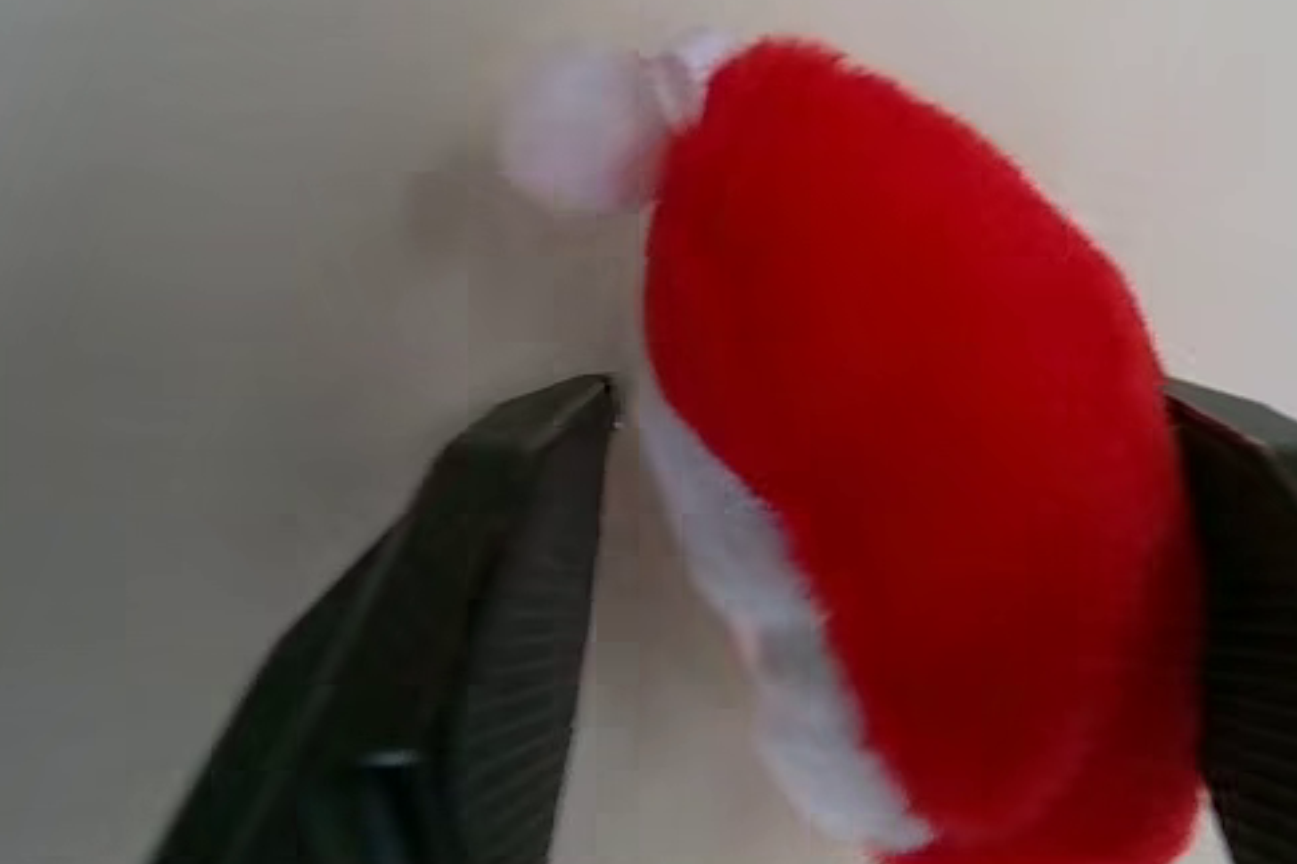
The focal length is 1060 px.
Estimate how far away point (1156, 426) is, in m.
0.076
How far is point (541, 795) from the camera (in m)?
0.074
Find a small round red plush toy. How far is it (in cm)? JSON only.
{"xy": [902, 405], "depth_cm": 7.1}
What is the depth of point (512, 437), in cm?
7.7
